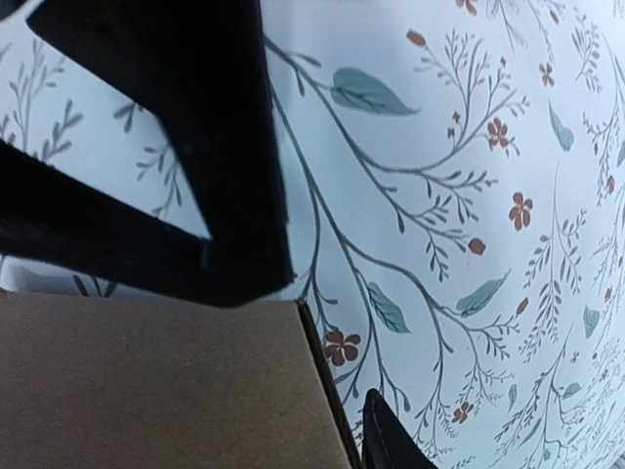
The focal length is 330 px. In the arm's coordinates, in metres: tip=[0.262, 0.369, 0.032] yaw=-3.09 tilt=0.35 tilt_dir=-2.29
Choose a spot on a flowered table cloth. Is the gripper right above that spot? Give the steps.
Flowered table cloth: pixel (452, 129)
Going straight down, the gripper lands at: (302, 367)
Gap right in the image: about 0.058 m
Gap up in the image: about 0.084 m
Image right, in the arm's axes = (cos(yaw), sin(yaw)) = (cos(-3.09), sin(-3.09)) = (-0.999, -0.052)
Image up, in the arm's axes = (-sin(yaw), cos(yaw)) = (0.052, -0.999)
Move = gap right * image right + gap up * image up = 0.058 * (-0.999, -0.052) + 0.084 * (0.052, -0.999) = (-0.054, -0.087) m
Target = tip + move = (0.262, 0.369) + (-0.054, -0.087) = (0.208, 0.282) m
Length of the move = sqrt((-0.054)^2 + (-0.087)^2) = 0.102 m
Lined up (within 0.02 m)? 0.102 >= 0.02, so no
